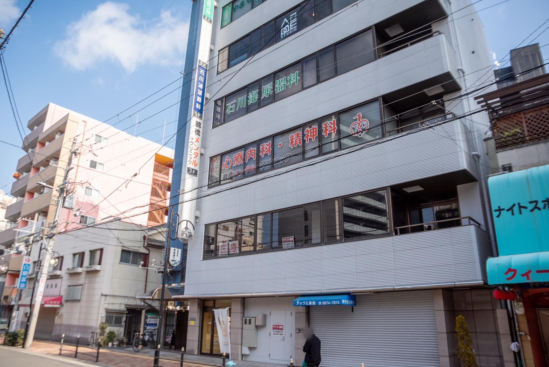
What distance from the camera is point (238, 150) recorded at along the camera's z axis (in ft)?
69.5

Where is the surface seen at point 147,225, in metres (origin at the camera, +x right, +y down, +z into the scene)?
(-12.44, 4.06, 37.31)

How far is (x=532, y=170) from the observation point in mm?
11133

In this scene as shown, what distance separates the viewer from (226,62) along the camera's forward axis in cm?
2380

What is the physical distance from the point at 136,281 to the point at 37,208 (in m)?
19.4

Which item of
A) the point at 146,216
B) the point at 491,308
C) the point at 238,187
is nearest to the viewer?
the point at 491,308

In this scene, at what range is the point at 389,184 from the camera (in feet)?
47.5

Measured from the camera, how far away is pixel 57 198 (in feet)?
91.0

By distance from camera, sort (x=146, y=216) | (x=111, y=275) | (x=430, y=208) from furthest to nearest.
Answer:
(x=146, y=216), (x=111, y=275), (x=430, y=208)

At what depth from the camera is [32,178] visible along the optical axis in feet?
142

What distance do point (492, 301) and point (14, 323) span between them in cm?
3092

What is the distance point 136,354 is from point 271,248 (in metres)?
10.1

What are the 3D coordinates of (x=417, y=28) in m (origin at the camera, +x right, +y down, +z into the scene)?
(5.56, -6.00, 14.80)

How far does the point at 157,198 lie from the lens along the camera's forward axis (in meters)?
42.6

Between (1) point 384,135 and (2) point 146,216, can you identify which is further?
(2) point 146,216

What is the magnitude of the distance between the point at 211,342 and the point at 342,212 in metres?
10.3

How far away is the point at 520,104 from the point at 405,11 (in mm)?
6253

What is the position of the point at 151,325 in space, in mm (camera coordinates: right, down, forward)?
(-8060, 9288, 24875)

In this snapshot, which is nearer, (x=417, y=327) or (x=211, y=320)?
(x=417, y=327)

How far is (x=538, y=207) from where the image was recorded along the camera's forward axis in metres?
10.8

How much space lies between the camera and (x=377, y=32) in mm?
16703

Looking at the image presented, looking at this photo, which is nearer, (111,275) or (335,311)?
(335,311)

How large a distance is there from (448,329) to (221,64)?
19093 mm
